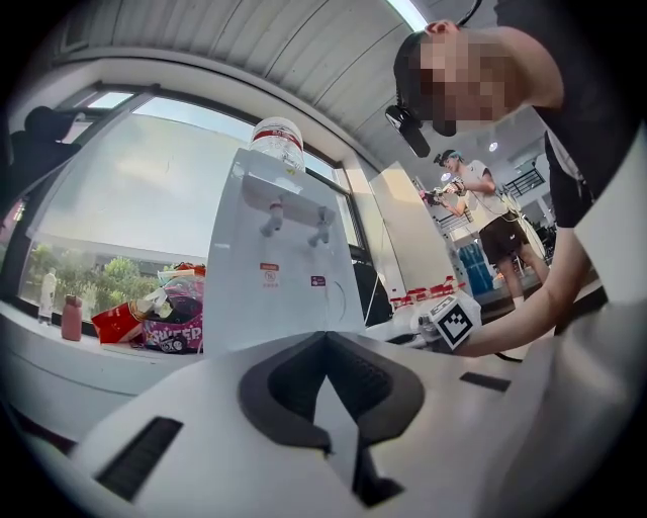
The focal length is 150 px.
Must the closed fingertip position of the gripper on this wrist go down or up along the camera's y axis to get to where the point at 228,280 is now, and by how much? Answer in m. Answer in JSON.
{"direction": "up", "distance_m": 0.024}

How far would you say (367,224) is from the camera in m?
1.590

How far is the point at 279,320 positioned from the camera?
22.7 cm

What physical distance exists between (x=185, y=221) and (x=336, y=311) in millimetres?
896

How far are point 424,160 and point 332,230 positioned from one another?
294.7cm

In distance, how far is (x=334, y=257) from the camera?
35.8 cm

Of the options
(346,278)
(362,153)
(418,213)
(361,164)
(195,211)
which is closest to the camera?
(346,278)

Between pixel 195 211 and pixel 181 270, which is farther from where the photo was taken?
pixel 195 211

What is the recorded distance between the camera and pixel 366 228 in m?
1.595

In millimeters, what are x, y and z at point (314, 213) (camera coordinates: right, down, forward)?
(-21, -106, 358)

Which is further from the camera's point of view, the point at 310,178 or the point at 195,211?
the point at 195,211

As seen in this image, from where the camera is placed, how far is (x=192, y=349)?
1.033ft

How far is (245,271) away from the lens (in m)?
0.218

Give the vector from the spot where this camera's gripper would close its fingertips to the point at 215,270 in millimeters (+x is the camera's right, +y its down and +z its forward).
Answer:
(-146, -38, 62)

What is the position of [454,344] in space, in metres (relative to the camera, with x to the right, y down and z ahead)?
(0.215, 0.142, 0.186)

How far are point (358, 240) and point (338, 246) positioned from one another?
4.059 ft

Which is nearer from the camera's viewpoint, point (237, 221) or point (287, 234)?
point (237, 221)

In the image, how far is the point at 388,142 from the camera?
203.2cm

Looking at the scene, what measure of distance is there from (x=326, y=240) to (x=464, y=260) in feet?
10.221

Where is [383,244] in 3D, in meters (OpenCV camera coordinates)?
(0.576, -0.134, 1.409)

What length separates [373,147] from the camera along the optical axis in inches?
83.78

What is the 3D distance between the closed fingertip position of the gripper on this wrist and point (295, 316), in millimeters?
154

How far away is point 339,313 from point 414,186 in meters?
1.452

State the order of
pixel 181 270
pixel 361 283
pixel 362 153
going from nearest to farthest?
pixel 181 270 → pixel 361 283 → pixel 362 153

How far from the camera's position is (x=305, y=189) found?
0.342 meters

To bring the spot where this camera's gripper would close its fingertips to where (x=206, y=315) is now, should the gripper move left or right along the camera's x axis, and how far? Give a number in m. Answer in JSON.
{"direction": "left", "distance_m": 0.145}

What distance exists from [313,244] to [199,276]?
43.8 centimetres
